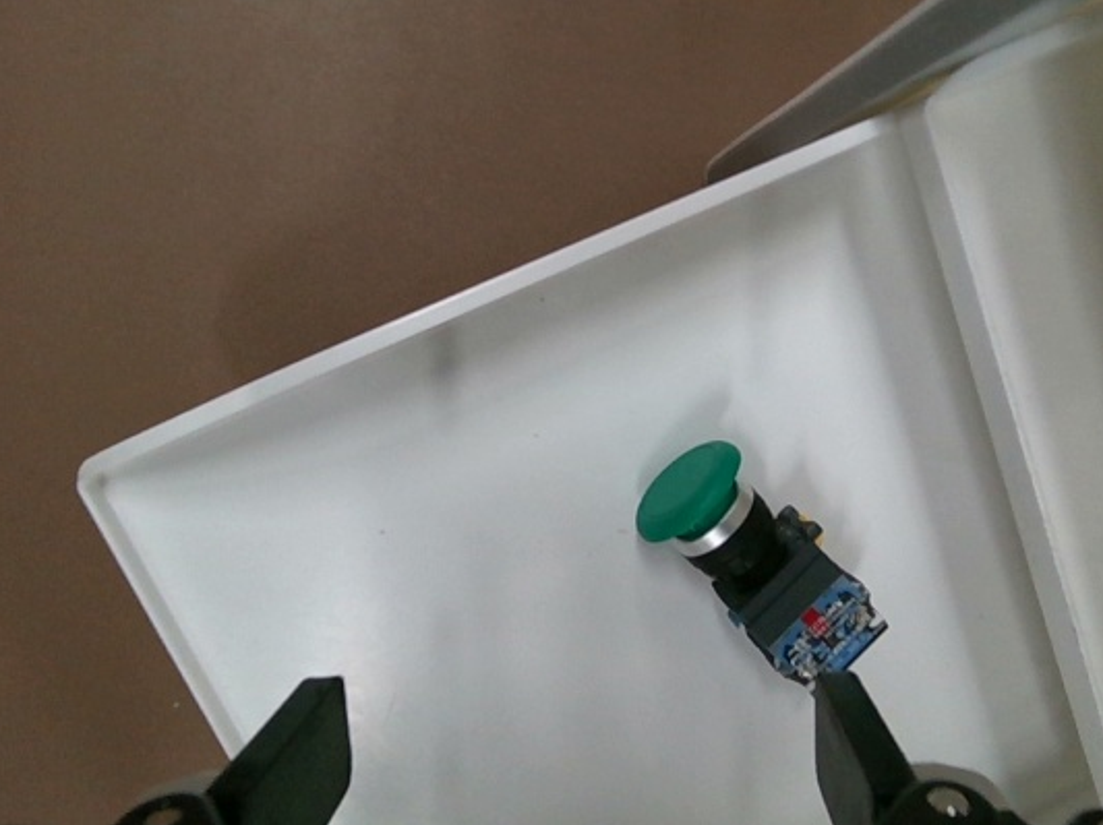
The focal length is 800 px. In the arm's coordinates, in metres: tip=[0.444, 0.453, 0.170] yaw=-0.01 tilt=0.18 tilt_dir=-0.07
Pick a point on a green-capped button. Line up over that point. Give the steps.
Green-capped button: pixel (694, 495)
Spot straight below the gripper: (544, 551)
Error right in the picture ≈ 0.041 m
Error up in the picture ≈ 0.023 m
Picture right, in the arm's axes = (cos(yaw), sin(yaw)) = (cos(-0.01), sin(-0.01)) = (1.000, -0.010)
Picture up, in the arm's axes = (-sin(yaw), cos(yaw)) = (0.010, 1.000)
Move = error right × picture right + error up × picture up = 0.041 × (1.000, -0.010) + 0.023 × (0.010, 1.000) = (0.041, 0.023) m
Target = tip + move = (0.444, 0.453) + (0.041, 0.023) = (0.485, 0.476) m
Length of the move = √(0.041² + 0.023²) = 0.047 m
Already lined up (within 0.02 m)? 0.047 ≥ 0.02, so no
